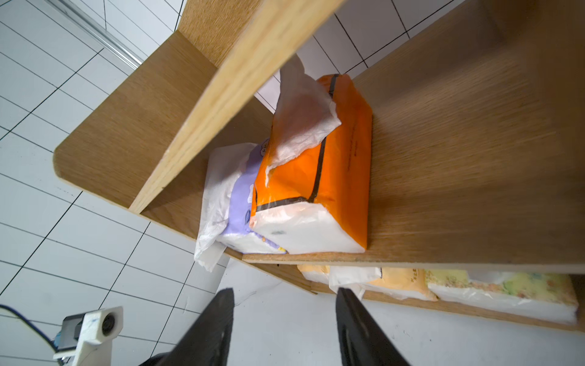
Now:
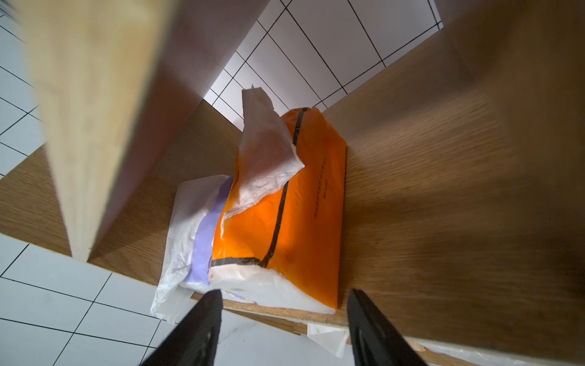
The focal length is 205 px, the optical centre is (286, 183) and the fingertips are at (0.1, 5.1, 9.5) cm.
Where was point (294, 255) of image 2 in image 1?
[335, 196]
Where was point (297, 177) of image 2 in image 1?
[334, 134]
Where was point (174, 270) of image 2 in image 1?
[214, 223]
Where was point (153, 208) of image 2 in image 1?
[189, 171]
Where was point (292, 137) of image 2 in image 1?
[329, 97]
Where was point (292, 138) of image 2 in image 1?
[329, 97]
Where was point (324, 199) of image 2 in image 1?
[355, 156]
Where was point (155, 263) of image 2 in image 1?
[193, 219]
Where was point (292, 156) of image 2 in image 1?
[329, 115]
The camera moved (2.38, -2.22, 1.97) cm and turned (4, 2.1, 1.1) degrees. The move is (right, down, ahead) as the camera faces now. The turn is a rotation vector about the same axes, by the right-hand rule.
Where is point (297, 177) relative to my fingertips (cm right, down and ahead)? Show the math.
In image 1: (334, 134)
Lens distortion: small, but non-square pixels can throw off triangulation
Depth by eye ≈ 15.3 cm
Right of the camera = (x − centre x) × depth ÷ focal length = (297 − 286) × 15.3 ÷ 205 = 0.8 cm
Down from the camera = (y − centre y) × depth ÷ focal length = (177 − 183) × 15.3 ÷ 205 = -0.4 cm
From the fingertips = (right, down, depth) − fingertips = (0.8, -0.4, 15.3) − (0.1, 5.1, 9.5) = (0.7, -5.5, 5.8) cm
Between the fingers? no
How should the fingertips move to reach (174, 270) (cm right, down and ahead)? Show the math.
In image 1: (214, 223)
Lens distortion: small
Corrected for the turn = (214, 223) rotated by (-4, -2.1, -1.1) degrees = (205, 240)
Shift in x = 205 − 174 = 31 px
Pixels from centre = 205 − 286 = -81 px
Depth = (focal length × move right − pixels from centre × move ahead) ÷ shift = (205 × 2.38 − (-81) × 1.97) ÷ 31 = (487.9 − (-159.57)) ÷ 31 = 647.47 ÷ 31 = 20.9 cm
Right of the camera ≈ -11.4 cm
Down from the camera ≈ 8.3 cm
From the fingertips = (right, down, depth) − fingertips = (-11.4, 8.3, 20.9) − (0.1, 5.1, 9.5) = (-11.5, 3.2, 11.4) cm
Between the fingers? no
